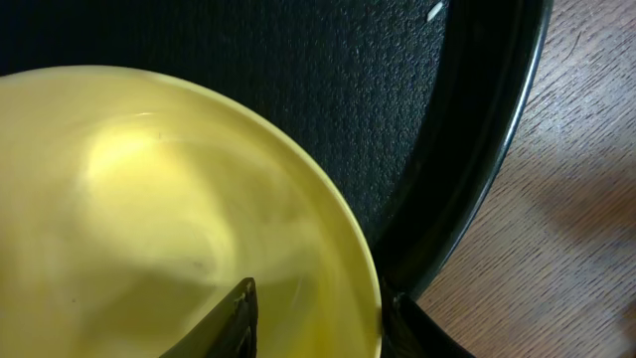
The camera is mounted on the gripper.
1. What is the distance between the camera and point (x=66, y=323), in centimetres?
11.4 cm.
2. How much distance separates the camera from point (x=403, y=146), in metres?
0.119 m.
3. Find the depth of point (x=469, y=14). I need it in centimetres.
11.0 cm.
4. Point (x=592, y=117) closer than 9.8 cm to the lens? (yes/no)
No.
